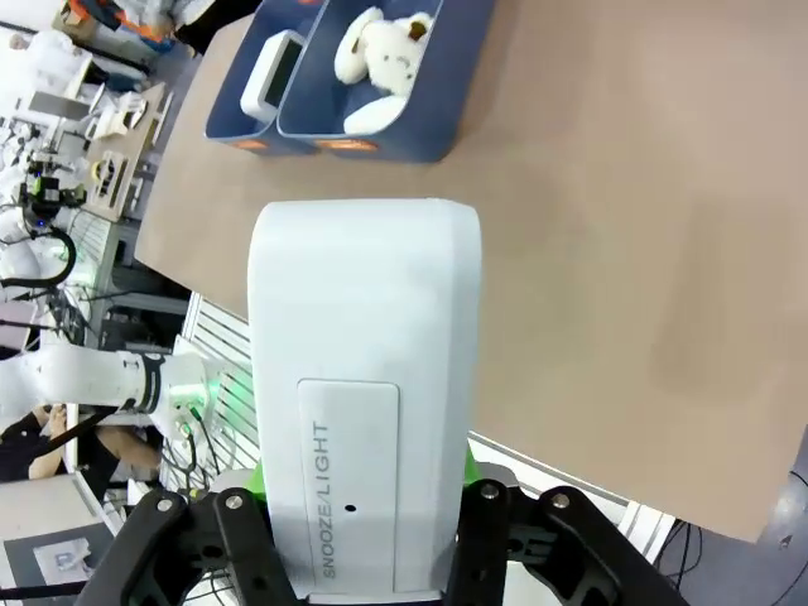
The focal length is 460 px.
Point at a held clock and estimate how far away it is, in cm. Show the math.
Position in the image: (365, 380)
Edge pixels: (256, 402), (469, 402)
Size in the image = 469 - 256 = 213 px
Actual size ≈ 4.3 cm
Distance from the camera = focal length · actual size / size in the image = 460 · 4.3 / 213 = 9.3 cm
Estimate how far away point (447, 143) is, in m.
0.463
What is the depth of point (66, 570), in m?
0.717
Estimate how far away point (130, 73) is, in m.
3.773
